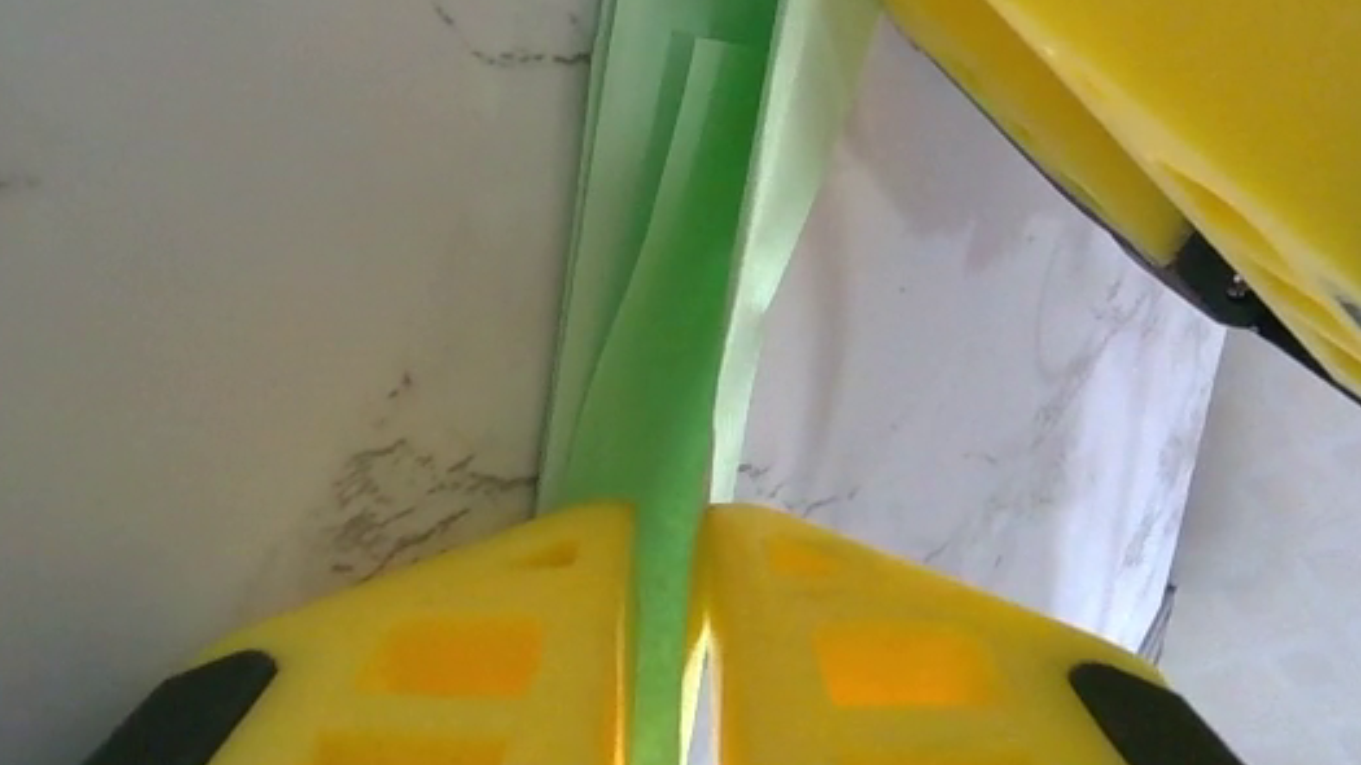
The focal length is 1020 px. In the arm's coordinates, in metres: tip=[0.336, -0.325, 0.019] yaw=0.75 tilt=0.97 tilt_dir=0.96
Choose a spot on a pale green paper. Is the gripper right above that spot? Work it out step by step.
Pale green paper: pixel (706, 141)
Spot straight below the gripper: (673, 555)
Offset right in the picture ≈ 0.011 m
Offset up in the picture ≈ 0.038 m
Picture right, in the arm's axes = (cos(yaw), sin(yaw)) = (cos(0.75), sin(0.75)) = (0.732, 0.682)
Picture up, in the arm's axes = (-sin(yaw), cos(yaw)) = (-0.682, 0.732)
Move = offset right · picture right + offset up · picture up = 0.011 · (0.732, 0.682) + 0.038 · (-0.682, 0.732) = (-0.018, 0.035) m
New position = tip + move = (0.336, -0.325) + (-0.018, 0.035) = (0.318, -0.290) m
Distance to move = √((-0.018)² + 0.035²) = 0.039 m
Lined up (within 0.02 m)? 0.039 ≥ 0.02, so no
